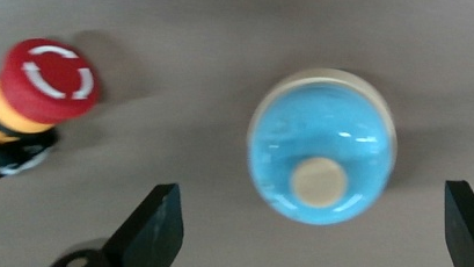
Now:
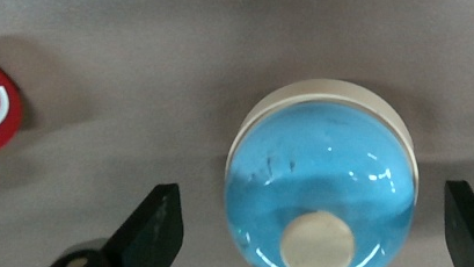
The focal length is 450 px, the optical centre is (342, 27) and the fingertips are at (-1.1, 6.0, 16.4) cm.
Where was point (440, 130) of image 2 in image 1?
[417, 106]
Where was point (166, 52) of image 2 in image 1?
[208, 46]
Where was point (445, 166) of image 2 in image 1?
[421, 133]
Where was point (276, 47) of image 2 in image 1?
[290, 43]
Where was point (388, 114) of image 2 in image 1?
[374, 93]
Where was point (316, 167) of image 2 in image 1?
[318, 127]
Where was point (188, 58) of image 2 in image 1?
[224, 50]
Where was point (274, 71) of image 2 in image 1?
[288, 61]
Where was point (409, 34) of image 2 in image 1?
[391, 34]
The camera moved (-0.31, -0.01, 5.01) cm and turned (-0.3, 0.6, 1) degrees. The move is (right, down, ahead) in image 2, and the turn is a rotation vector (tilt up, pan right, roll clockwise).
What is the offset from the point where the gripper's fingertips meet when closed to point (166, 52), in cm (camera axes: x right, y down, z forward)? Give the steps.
Same point in image 1: (208, 46)
Lens distortion: small
With the camera's turn undone = (208, 46) rotated by (0.3, -0.6, -1) degrees = (203, 46)
Shift in x = 203 - 166 = 37 px
Pixels from centre = 203 - 342 = -139 px
Depth = (focal length * move right - pixels from centre * move ahead) / shift = (450 * (-0.31) - (-139) * 5.01) / 37 = (-139.5 - (-696.39)) / 37 = 556.89 / 37 = 15.1 cm
Right of the camera = (x - centre x) * depth / focal length = (166 - 342) * 15.1 / 450 = -5.9 cm
Down from the camera = (y - centre y) * depth / focal length = (52 - 27) * 15.1 / 450 = 0.8 cm
Offset = (right, down, depth) - fingertips = (-5.9, 0.8, 15.1) - (-1.1, 6.0, 16.4) = (-4.8, -5.2, -1.3) cm
Would the fingertips close on that exact spot? no
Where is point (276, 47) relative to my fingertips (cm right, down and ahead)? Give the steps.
Same point in image 1: (290, 43)
Lens distortion: small
With the camera's turn undone = (290, 43) rotated by (0.3, -0.6, -1) degrees = (285, 42)
Shift in x = 285 - 276 = 9 px, too small to triangulate
Estimated depth ≈ 15.0 cm
Right of the camera = (x - centre x) * depth / focal length = (276 - 342) * 15.0 / 450 = -2.2 cm
Down from the camera = (y - centre y) * depth / focal length = (47 - 27) * 15.0 / 450 = 0.7 cm
Offset = (right, down, depth) - fingertips = (-2.2, 0.7, 15.0) - (-1.1, 6.0, 16.4) = (-1.1, -5.3, -1.4) cm
Would the fingertips close on that exact spot? no
